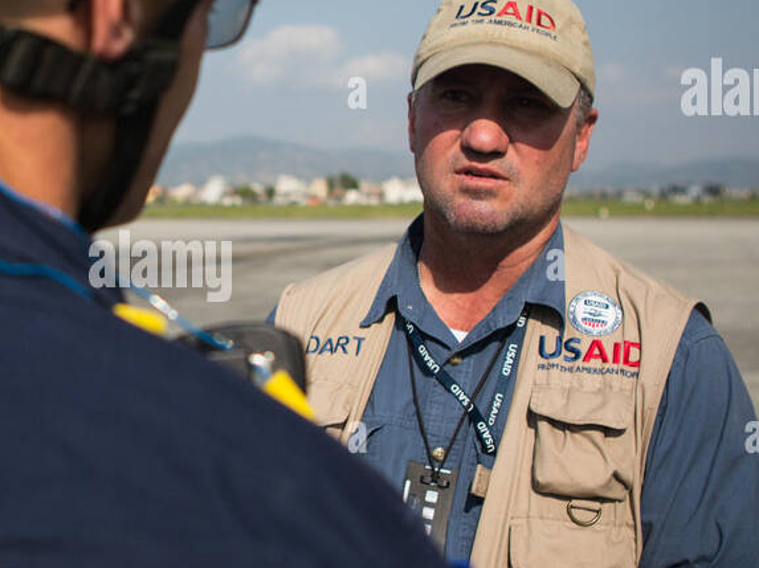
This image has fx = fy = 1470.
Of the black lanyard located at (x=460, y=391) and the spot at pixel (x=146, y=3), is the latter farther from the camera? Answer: Nope
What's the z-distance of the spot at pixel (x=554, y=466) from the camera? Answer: 1.46 metres
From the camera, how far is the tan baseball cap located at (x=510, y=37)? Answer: 1.61 metres
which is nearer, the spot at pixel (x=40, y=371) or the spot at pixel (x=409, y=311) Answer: The spot at pixel (x=40, y=371)
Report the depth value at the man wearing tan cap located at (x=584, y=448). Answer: 1.46 metres
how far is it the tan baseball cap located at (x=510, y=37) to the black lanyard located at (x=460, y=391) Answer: 0.39 metres
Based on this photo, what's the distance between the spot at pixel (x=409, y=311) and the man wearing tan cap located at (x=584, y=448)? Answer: 0.27 metres
